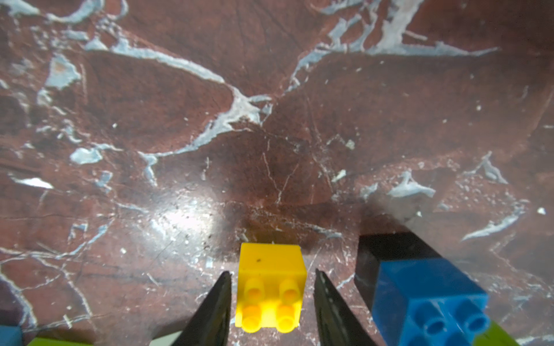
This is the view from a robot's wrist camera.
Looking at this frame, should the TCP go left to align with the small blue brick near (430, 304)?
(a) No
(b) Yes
a
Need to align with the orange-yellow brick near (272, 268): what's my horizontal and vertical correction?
Left: 0.1 centimeters / up: 1.4 centimeters
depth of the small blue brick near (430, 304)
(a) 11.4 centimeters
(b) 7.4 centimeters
b
